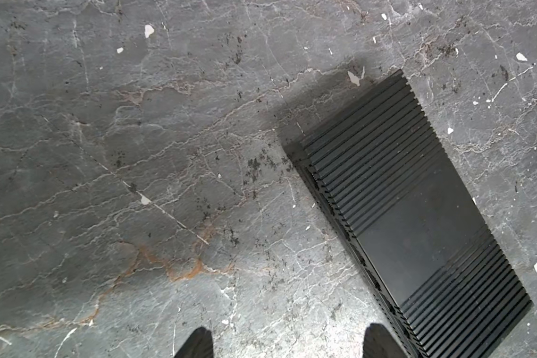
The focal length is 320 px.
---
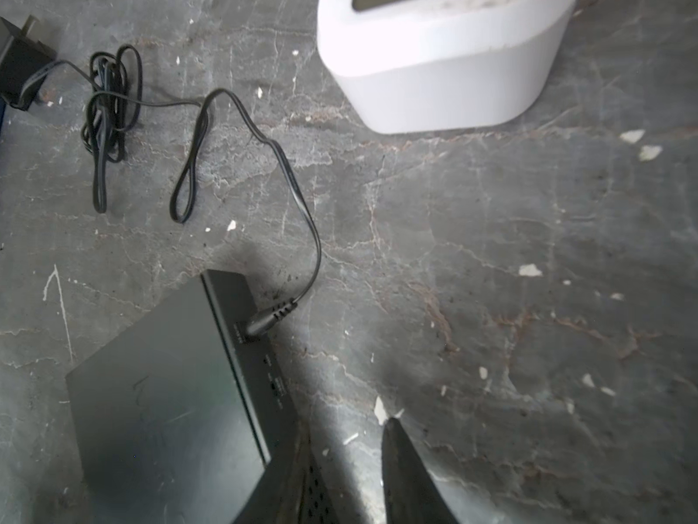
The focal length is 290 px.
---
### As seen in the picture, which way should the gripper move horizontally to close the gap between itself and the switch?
Left

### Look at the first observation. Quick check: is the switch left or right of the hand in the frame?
Right

